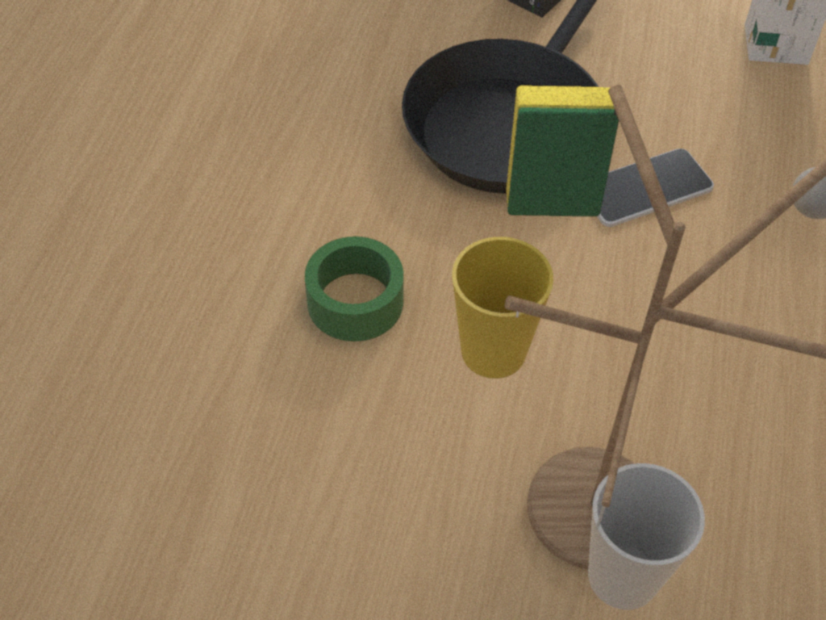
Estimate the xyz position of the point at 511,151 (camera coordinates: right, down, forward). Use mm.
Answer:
(74, -119, 852)

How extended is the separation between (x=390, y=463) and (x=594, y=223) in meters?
0.383

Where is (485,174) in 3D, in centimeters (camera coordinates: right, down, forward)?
(8.4, -15.7, 132.2)

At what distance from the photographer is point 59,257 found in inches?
49.08

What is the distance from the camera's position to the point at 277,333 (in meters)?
1.190

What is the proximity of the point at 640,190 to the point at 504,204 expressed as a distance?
6.20 inches

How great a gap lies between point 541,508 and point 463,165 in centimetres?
45.1

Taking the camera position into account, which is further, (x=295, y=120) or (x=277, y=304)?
(x=295, y=120)

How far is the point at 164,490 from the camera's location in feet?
3.546

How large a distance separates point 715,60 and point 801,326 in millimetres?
416

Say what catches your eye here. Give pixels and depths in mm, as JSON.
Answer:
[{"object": "cup", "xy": [643, 530], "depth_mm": 860}]

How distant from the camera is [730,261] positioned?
1.255 meters

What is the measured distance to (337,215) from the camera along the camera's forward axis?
1.288 metres

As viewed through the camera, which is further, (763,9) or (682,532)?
(763,9)

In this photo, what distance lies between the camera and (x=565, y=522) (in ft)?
3.447

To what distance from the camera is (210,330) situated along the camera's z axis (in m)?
1.191

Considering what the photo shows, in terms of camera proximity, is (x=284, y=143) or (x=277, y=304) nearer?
(x=277, y=304)

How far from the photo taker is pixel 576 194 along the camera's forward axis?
86.5 centimetres
